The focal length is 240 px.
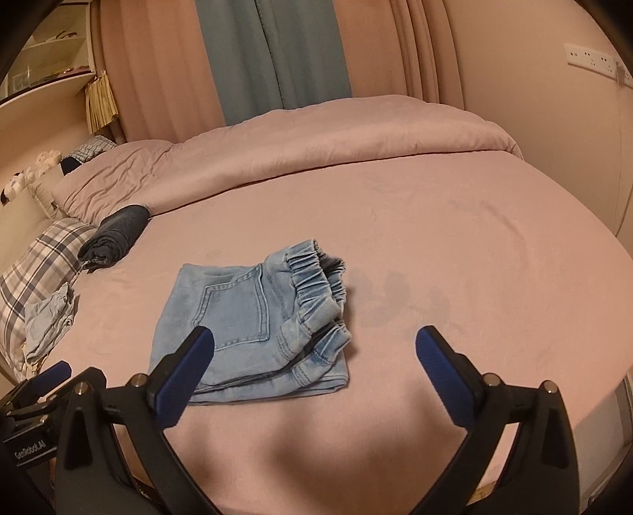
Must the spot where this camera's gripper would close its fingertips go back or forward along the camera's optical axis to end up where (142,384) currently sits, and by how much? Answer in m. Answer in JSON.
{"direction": "back", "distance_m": 0.069}

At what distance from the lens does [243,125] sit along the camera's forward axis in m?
1.030

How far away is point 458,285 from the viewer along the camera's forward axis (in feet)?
0.820

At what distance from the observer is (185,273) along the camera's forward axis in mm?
305

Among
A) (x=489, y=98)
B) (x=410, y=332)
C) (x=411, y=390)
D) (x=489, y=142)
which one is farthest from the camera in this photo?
(x=489, y=98)

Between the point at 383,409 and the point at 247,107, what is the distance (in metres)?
1.447

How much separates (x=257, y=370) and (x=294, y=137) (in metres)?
0.633

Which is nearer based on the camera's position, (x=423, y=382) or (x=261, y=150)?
(x=423, y=382)

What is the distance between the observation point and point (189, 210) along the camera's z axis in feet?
2.003

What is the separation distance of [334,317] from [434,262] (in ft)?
0.529

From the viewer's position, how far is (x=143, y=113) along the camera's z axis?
3.537ft

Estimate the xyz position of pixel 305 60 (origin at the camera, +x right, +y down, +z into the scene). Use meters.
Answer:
(-0.068, -1.046, 0.967)

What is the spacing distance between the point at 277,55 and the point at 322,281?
1.319m

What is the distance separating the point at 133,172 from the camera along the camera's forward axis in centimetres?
86.6

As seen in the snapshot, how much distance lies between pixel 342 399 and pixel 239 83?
146.7 cm

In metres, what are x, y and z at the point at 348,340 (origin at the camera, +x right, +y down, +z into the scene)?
(0.026, 0.071, 0.200)

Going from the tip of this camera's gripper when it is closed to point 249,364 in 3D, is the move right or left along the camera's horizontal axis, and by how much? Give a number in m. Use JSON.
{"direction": "left", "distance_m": 0.065}

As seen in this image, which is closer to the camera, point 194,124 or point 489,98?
point 489,98

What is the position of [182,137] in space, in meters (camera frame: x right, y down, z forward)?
(-0.864, -0.765, 1.220)

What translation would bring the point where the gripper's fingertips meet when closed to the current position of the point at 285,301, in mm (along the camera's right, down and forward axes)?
(-34, 5, 105)

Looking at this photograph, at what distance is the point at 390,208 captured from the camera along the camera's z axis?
398 mm

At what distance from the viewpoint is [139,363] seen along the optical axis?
0.812 feet

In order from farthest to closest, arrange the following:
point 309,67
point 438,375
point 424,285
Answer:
point 309,67 → point 424,285 → point 438,375

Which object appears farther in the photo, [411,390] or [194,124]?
[194,124]

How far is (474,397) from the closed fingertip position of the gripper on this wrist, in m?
0.088

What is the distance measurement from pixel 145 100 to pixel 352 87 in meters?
1.327

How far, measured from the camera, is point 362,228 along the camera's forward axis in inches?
14.65
